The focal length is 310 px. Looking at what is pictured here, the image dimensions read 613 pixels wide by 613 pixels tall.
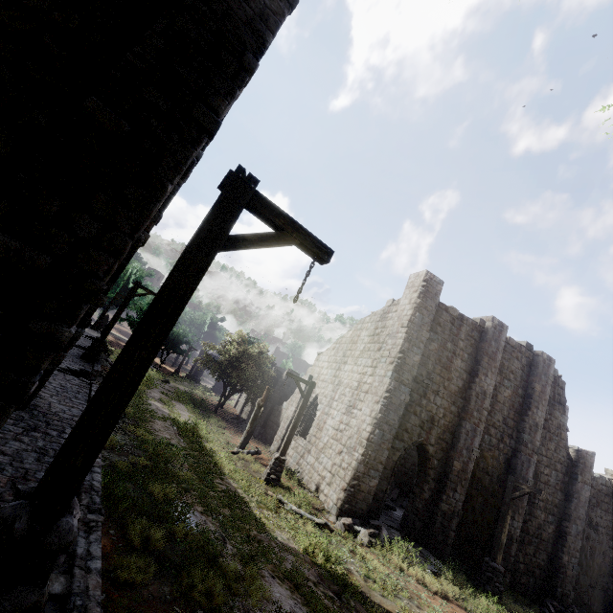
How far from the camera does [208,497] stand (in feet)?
30.1

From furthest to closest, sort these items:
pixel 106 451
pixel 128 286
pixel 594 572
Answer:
pixel 128 286, pixel 594 572, pixel 106 451

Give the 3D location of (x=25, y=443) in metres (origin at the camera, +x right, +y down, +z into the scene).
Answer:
(-5.29, 2.59, 5.77)

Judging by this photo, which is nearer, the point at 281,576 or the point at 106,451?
the point at 281,576

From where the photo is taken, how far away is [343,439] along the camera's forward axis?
15.7m

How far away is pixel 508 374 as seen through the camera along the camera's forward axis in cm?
1755

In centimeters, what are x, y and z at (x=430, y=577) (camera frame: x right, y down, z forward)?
(411, 897, 1016)

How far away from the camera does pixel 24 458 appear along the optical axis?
532 centimetres

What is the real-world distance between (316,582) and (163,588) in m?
3.79

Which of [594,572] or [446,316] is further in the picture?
[594,572]

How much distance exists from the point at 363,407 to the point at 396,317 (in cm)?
499

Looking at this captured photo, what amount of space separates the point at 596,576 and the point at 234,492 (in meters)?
23.1

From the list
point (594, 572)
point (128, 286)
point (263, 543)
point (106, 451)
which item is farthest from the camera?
point (128, 286)

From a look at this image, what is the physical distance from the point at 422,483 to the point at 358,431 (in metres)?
4.16

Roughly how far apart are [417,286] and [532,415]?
10071 millimetres

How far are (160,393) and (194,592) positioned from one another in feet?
72.7

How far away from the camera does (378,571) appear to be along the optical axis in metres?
9.38

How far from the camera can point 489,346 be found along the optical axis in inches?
661

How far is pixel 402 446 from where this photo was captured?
14.6 meters

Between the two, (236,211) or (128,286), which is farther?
(128,286)

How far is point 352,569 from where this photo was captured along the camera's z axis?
8.84m

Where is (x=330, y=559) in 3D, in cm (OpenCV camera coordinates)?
(68, 703, 850)

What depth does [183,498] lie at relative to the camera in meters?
8.40
